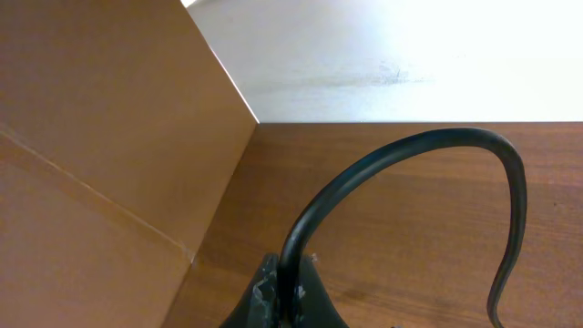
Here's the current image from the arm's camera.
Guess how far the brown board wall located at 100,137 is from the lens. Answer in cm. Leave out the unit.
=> 49.5
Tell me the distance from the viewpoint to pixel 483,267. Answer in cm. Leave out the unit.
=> 47.9
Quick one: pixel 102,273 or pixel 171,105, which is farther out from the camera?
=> pixel 171,105
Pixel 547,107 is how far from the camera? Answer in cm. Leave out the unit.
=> 56.4
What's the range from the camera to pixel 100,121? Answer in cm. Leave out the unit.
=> 49.4
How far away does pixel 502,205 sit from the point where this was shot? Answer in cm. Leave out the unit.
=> 52.4
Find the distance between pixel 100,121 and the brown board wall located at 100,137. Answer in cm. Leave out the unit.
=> 2.6
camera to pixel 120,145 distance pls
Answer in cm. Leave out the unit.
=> 52.7
